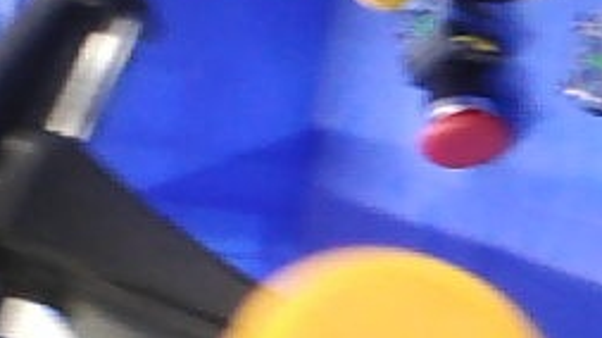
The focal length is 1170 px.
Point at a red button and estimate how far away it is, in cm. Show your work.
Location: (467, 136)
Edges: (422, 138), (510, 138)
Apparent span = 510 - 422 = 88 px
Actual span ≈ 3.6 cm
Depth = focal length * actual span / apparent span = 1170 * 3.6 / 88 = 47.9 cm
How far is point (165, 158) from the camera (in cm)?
58.9
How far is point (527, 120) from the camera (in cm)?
48.1
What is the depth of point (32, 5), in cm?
22.8
